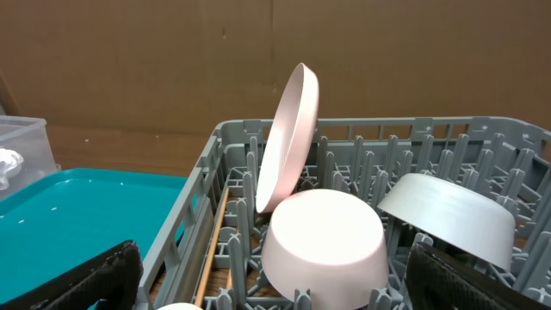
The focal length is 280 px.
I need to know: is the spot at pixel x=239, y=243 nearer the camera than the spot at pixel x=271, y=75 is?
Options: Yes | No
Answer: Yes
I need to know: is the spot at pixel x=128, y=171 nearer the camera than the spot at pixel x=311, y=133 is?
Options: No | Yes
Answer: No
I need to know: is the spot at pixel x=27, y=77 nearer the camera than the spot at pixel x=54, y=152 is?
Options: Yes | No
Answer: No
